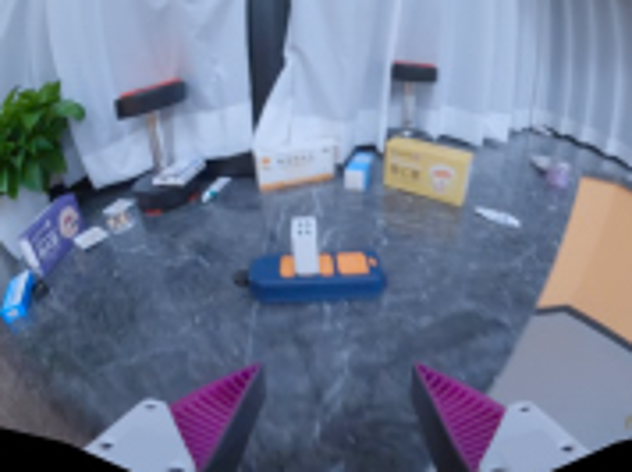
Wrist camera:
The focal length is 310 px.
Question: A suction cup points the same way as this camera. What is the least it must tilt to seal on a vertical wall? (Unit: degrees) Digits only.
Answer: 33

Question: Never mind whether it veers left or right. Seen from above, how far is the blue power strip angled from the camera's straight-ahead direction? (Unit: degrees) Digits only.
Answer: 89

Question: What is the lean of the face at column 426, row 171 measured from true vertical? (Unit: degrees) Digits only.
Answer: 2

